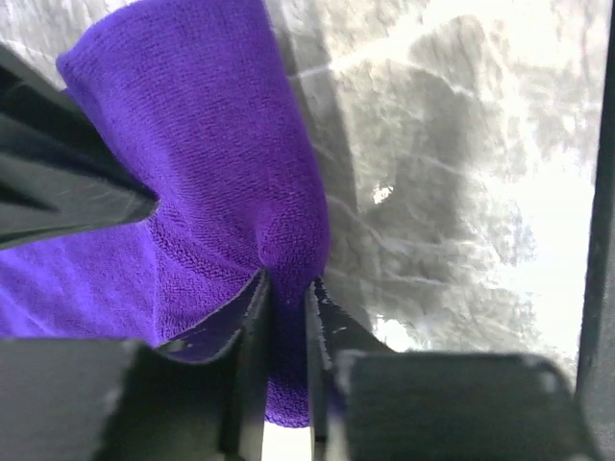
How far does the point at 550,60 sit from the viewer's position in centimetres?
11.1

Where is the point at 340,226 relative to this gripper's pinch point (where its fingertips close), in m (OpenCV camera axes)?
(0.020, -0.020, 0.001)

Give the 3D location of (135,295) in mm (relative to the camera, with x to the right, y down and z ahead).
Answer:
(-89, 33, 196)

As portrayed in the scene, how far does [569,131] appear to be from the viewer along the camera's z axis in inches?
4.43

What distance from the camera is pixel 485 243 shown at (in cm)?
12.9

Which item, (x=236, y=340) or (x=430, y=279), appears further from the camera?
(x=430, y=279)

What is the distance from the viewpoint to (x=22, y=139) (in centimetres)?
11.8

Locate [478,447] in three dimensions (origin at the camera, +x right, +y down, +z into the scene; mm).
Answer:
(13, 16, 28)

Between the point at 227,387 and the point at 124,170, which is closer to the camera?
the point at 227,387

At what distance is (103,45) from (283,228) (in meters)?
0.085

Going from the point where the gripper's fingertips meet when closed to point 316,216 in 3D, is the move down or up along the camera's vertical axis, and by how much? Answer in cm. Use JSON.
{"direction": "up", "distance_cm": 2.3}

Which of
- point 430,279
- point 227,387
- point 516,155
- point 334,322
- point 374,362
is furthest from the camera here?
point 430,279

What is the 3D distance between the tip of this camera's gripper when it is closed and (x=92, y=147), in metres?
0.101

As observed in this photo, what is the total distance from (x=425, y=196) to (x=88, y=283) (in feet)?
0.614

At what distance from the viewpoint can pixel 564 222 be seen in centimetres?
11.8

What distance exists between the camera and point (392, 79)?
130 mm

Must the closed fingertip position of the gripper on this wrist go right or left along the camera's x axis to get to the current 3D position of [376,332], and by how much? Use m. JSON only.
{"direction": "right", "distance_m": 0.035}

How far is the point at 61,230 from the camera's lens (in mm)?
142

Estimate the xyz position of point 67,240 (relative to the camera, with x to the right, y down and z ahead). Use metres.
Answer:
(-0.134, 0.004, 0.210)

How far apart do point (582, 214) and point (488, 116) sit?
4.2cm

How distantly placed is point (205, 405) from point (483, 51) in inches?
4.94

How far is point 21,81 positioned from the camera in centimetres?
13.6

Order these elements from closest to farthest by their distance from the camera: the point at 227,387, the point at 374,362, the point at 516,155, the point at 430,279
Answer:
the point at 374,362 < the point at 227,387 < the point at 516,155 < the point at 430,279

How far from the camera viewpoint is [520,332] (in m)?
0.131

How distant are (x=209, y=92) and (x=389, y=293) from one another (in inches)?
3.89

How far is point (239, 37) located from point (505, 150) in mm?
94
